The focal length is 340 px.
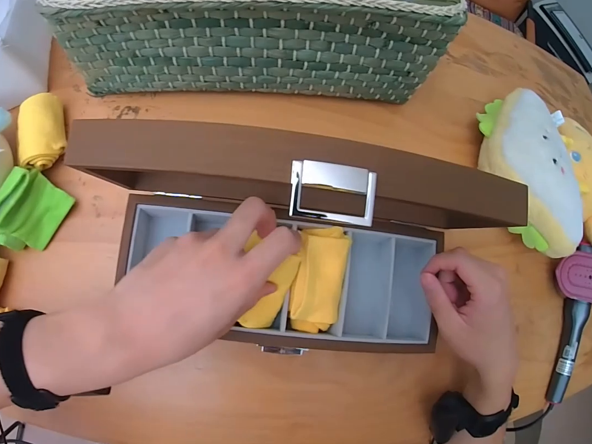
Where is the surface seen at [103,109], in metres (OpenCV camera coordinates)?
(-0.222, -0.140, 0.338)

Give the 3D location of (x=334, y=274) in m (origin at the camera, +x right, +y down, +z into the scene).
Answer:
(0.034, 0.044, 0.288)

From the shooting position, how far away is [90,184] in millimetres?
319

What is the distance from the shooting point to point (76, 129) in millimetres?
165

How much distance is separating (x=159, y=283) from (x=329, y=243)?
0.147 metres

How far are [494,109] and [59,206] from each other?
0.551 metres

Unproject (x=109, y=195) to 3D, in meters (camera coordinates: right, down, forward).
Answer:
(-0.197, -0.030, 0.320)

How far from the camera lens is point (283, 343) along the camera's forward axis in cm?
28.4

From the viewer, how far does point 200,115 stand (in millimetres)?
358

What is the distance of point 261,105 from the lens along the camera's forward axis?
0.362 meters

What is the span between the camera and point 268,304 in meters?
0.283

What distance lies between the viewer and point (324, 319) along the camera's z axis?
0.291m

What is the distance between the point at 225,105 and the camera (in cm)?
36.0

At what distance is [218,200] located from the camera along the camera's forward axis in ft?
0.962

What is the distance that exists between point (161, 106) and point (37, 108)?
153mm
